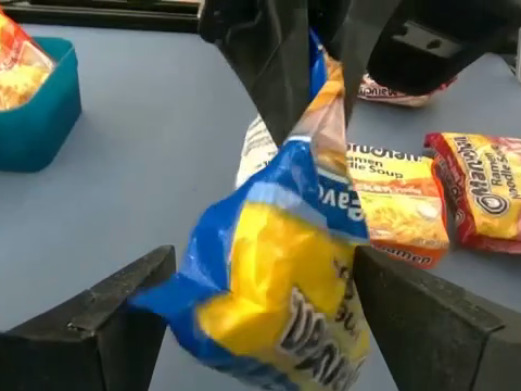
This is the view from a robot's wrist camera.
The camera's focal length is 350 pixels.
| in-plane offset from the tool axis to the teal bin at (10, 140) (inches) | 7 to the left / 0 up |
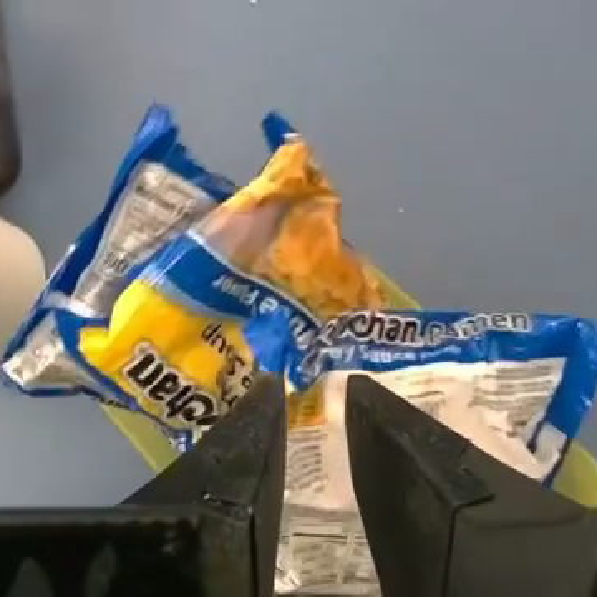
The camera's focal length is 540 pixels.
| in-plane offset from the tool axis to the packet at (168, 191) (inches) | 2 to the left / 1 up |
